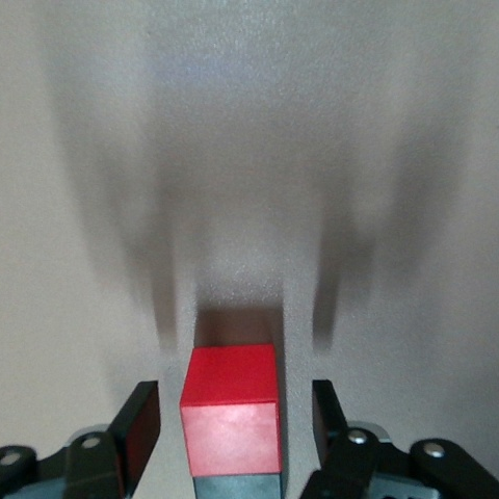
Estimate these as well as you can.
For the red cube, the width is 3.3cm.
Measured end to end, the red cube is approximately 4.7cm.
